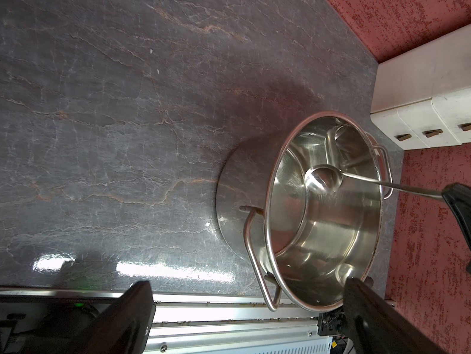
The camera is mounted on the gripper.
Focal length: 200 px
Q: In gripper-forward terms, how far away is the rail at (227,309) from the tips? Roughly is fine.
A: To be level with the rail at (227,309), the gripper must still advance 17 cm.
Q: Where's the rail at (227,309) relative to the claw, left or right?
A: The rail at (227,309) is positioned to the gripper's left.
